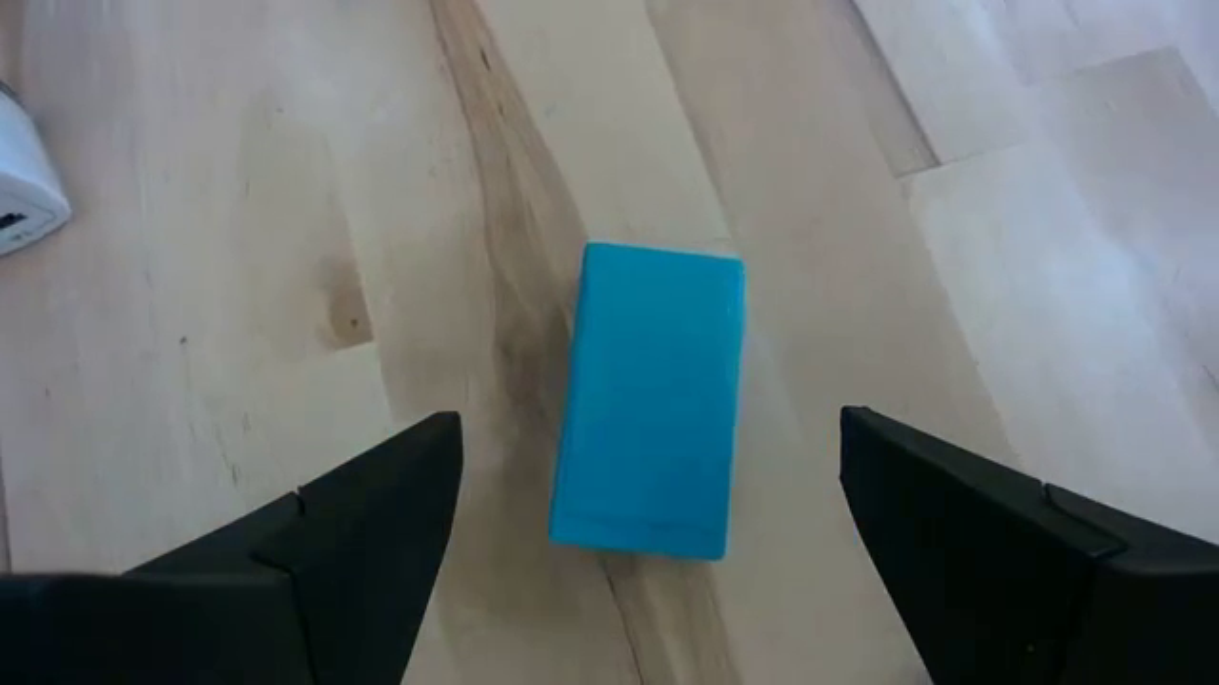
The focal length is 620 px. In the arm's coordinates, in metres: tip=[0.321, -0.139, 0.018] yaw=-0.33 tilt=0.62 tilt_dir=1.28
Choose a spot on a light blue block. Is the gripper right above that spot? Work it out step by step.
Light blue block: pixel (652, 402)
Where the gripper would land: (660, 451)
Error right in the picture: about -0.002 m
Error up in the picture: about 0.011 m
Picture right, in the arm's axes = (cos(yaw), sin(yaw)) = (cos(-0.33), sin(-0.33)) = (0.946, -0.324)
Picture up, in the arm's axes = (-sin(yaw), cos(yaw)) = (0.324, 0.946)
Move = error right * picture right + error up * picture up = -0.002 * (0.946, -0.324) + 0.011 * (0.324, 0.946) = (0.002, 0.011) m
Target = tip + move = (0.321, -0.139) + (0.002, 0.011) = (0.323, -0.128) m
Distance to move = sqrt(0.002^2 + 0.011^2) = 0.011 m
Lined up (within 0.02 m)? 0.011 < 0.02, so yes
